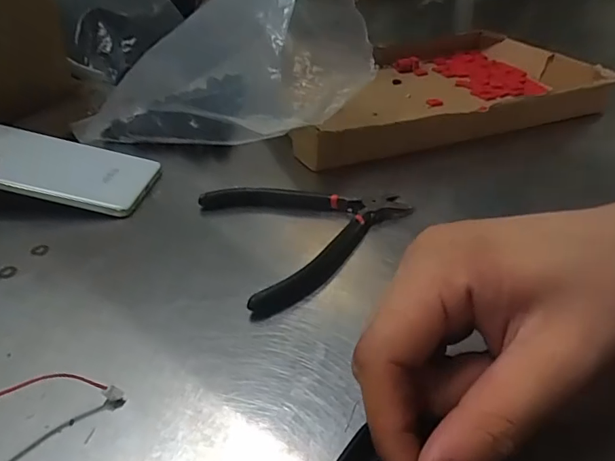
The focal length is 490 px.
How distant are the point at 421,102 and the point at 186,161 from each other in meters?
0.249

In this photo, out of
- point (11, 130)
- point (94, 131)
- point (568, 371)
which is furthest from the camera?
point (94, 131)

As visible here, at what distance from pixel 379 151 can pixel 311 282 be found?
0.548 feet

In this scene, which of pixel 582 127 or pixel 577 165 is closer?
pixel 577 165

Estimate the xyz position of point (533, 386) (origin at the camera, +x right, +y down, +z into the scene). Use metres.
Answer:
(0.069, 0.047, 0.149)

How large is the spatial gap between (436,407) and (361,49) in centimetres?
34.3

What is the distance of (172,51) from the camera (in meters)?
0.420

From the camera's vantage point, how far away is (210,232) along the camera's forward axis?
46.3 centimetres

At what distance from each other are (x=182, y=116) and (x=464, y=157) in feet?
0.805

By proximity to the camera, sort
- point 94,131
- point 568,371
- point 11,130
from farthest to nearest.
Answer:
point 94,131
point 11,130
point 568,371

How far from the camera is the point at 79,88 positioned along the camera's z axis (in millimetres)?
499

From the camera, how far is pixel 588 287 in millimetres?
154

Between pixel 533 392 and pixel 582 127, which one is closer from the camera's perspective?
pixel 533 392

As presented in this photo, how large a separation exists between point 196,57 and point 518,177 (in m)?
0.295

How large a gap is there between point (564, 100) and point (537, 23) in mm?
690

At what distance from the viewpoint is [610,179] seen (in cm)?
40.2

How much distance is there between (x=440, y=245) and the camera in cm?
16.6

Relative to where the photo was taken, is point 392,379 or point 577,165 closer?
point 392,379

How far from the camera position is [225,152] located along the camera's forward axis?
0.446m

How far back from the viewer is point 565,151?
431 mm

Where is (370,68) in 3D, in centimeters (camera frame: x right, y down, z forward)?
(5.5, -14.3, 43.0)

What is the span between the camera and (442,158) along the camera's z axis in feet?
1.382

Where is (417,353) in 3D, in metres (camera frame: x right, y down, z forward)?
(0.036, 0.040, 0.158)
